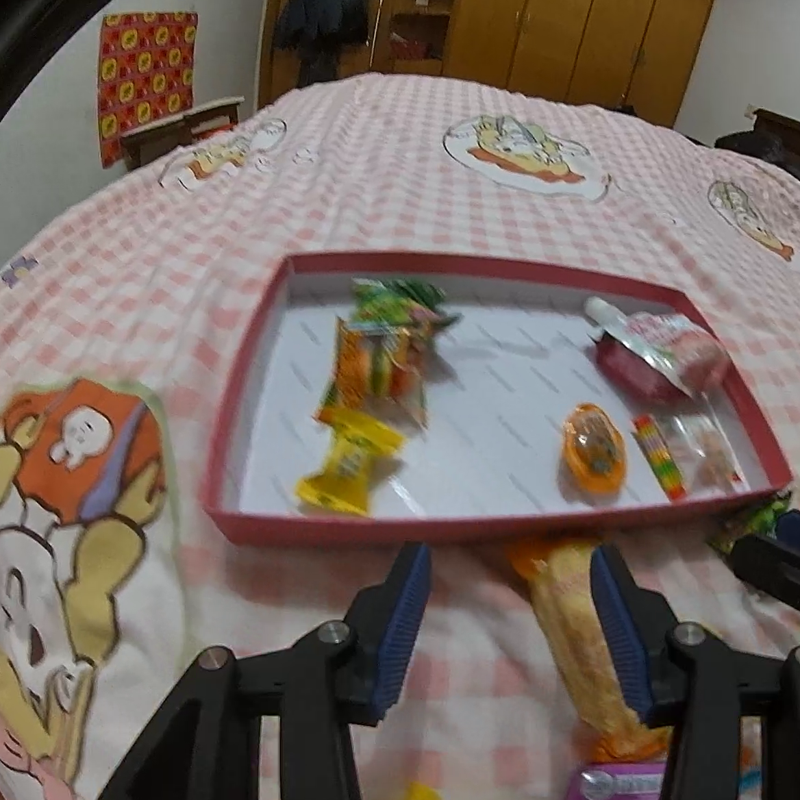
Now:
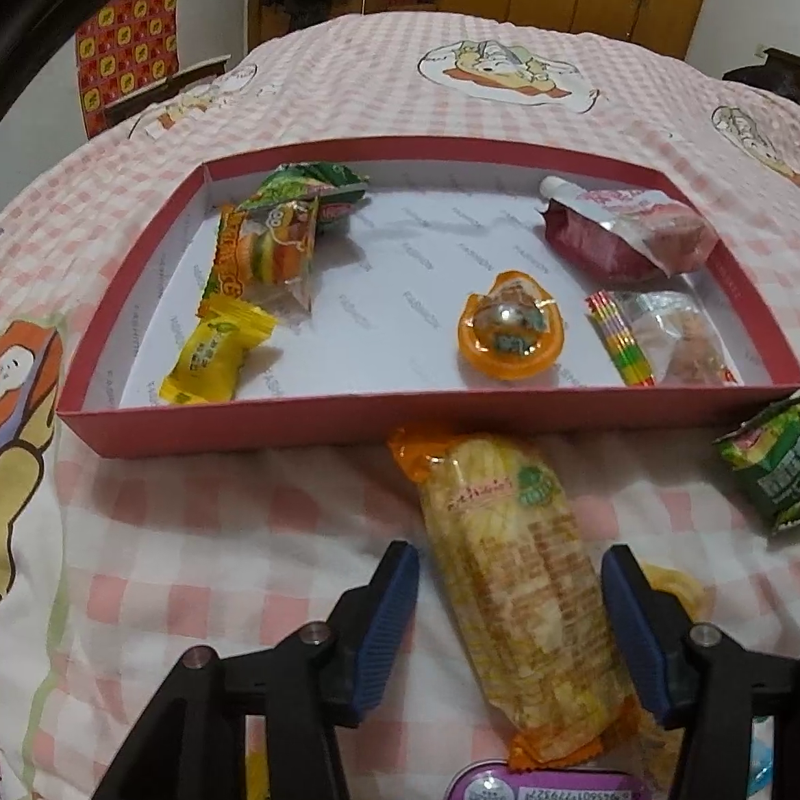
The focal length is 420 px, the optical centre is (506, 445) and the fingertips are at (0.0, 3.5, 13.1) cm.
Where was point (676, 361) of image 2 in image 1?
[700, 471]
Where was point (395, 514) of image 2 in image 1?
[510, 598]
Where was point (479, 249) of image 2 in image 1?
[546, 372]
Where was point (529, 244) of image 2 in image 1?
[583, 366]
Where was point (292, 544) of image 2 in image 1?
[429, 620]
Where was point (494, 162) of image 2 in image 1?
[547, 283]
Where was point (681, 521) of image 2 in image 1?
[705, 586]
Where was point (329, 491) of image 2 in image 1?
[458, 579]
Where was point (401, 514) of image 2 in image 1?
[514, 599]
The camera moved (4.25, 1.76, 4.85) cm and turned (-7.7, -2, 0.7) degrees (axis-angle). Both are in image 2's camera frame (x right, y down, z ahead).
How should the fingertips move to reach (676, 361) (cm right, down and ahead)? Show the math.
In image 1: (700, 471)
Lens distortion: too large to triangulate
Estimated depth ≈ 14.7 cm
Right of the camera ≈ 6.4 cm
Down from the camera ≈ -3.1 cm
From the fingertips = (right, down, depth) - fingertips = (6.4, -3.1, 14.7) - (0.0, 3.5, 13.1) = (6.4, -6.6, 1.6) cm
Between the fingers? no
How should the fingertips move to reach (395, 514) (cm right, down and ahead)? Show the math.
In image 1: (510, 598)
Lens distortion: small
Corrected for the turn = (510, 598) rotated by (7.7, 2, -0.7) degrees = (526, 537)
Shift in x = 526 - 395 = 131 px
Pixels from centre = 526 - 506 = 20 px
Depth = (focal length * move right - pixels from centre * move ahead) / shift = (420 * 4.25 - 20 * 4.85) / 131 = (1785 - 97) / 131 = 1688 / 131 = 12.9 cm
Right of the camera ≈ -3.5 cm
Down from the camera ≈ 2.2 cm
From the fingertips = (right, down, depth) - fingertips = (-3.5, 2.2, 12.9) - (0.0, 3.5, 13.1) = (-3.5, -1.3, -0.2) cm
Between the fingers? maybe
